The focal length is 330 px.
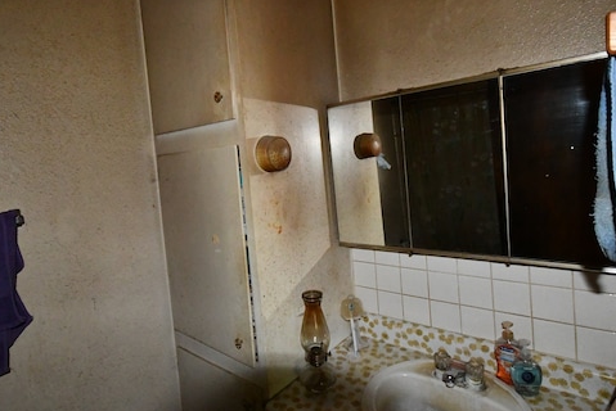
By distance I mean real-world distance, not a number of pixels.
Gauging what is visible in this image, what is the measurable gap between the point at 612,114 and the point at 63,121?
1.40 m

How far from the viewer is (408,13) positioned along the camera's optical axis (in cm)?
108

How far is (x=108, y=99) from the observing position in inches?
45.5

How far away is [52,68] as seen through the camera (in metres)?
1.03

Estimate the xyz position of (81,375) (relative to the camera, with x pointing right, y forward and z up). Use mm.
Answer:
(-762, 1147, -566)

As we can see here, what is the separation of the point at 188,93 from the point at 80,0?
502mm

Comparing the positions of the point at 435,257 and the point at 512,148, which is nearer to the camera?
the point at 512,148

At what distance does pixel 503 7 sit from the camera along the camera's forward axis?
3.05 ft

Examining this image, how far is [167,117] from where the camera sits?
1184 mm

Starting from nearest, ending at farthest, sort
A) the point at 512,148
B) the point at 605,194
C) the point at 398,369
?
the point at 605,194 → the point at 512,148 → the point at 398,369

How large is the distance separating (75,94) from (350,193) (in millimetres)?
1036

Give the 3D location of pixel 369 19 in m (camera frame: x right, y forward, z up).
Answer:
(0.23, 1.17, 0.70)

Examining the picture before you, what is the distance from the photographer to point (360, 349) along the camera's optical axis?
1276 mm

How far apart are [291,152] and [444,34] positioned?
0.64 metres

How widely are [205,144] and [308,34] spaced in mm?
552

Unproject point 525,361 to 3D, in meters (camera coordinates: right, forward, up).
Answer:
(0.64, 1.01, -0.46)

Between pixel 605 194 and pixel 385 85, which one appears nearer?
pixel 605 194

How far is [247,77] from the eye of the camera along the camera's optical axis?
946 mm

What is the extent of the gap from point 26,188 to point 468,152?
4.59 ft

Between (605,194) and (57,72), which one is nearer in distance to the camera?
(605,194)

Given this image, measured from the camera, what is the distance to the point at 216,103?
0.99 metres

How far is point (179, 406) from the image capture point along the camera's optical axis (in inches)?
54.7

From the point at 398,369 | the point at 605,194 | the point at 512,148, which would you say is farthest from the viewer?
the point at 398,369
